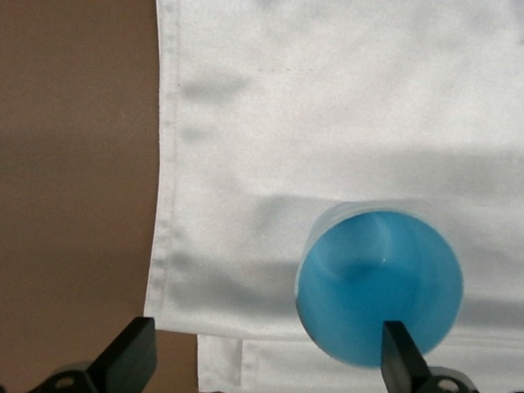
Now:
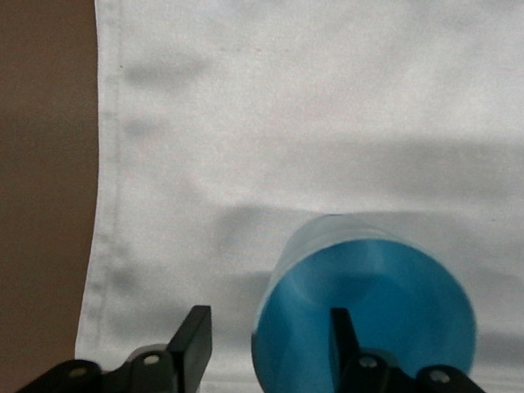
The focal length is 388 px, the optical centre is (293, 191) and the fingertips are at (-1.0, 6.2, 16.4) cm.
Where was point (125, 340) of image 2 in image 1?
[183, 305]
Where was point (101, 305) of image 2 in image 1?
[163, 277]
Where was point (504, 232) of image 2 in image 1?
[492, 215]
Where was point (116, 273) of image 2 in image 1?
[174, 252]
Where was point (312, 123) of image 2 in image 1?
[332, 127]
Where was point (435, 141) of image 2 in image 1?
[433, 140]
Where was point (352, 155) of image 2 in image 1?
[365, 153]
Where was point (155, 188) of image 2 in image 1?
[205, 182]
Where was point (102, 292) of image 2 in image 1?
[164, 267]
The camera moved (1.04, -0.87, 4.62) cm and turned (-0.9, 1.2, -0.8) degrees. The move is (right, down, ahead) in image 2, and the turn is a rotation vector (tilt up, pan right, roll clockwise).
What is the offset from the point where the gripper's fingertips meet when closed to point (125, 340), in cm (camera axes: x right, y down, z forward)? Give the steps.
Same point in image 1: (183, 305)
Lens distortion: small
Corrected for the turn = (183, 305) rotated by (0.9, -1.2, 0.8) degrees = (173, 297)
Parallax in x = 173 - 125 = 48 px
Pixels from centre = 173 - 293 = -120 px
Depth = (focal length * move right - pixels from centre * move ahead) / parallax = (388 * 1.04 - (-120) * 4.62) / 48 = (403.52 - (-554.4)) / 48 = 957.92 / 48 = 20.0 cm
Right of the camera: about -8.8 cm
Down from the camera: about 7.8 cm
Offset = (right, down, depth) - fingertips = (-8.8, 7.8, 20.0) - (-1.0, 6.2, 16.4) = (-7.8, 1.6, 3.6) cm
Would closing now pinch that exact spot? no
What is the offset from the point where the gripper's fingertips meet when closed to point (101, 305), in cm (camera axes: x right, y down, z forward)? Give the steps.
Same point in image 1: (163, 277)
Lens distortion: small
Corrected for the turn = (163, 277) rotated by (0.9, -1.2, 0.8) degrees = (153, 269)
Parallax in x = 153 - 101 = 52 px
Pixels from centre = 153 - 293 = -140 px
Depth = (focal length * move right - pixels from centre * move ahead) / parallax = (388 * 1.04 - (-140) * 4.62) / 52 = (403.52 - (-646.8)) / 52 = 1050.32 / 52 = 20.2 cm
Right of the camera = (x - centre x) * depth / focal length = (101 - 293) * 20.2 / 388 = -10.0 cm
Down from the camera = (y - centre y) * depth / focal length = (305 - 191) * 20.2 / 388 = 5.9 cm
Offset = (right, down, depth) - fingertips = (-10.0, 5.9, 20.2) - (-1.0, 6.2, 16.4) = (-9.0, -0.3, 3.8) cm
Would closing now pinch that exact spot? no
